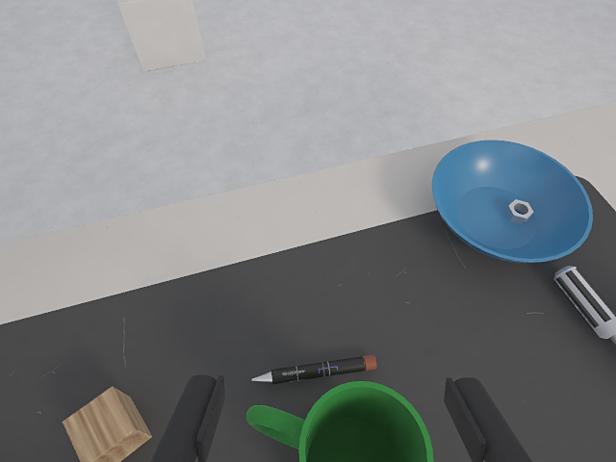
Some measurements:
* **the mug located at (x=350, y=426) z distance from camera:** 11.4 inches
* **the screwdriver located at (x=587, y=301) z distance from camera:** 12.8 inches
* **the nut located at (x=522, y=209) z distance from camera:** 15.2 inches
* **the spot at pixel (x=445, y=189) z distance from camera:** 15.3 inches
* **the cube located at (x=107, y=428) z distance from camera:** 10.3 inches
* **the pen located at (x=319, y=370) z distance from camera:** 12.0 inches
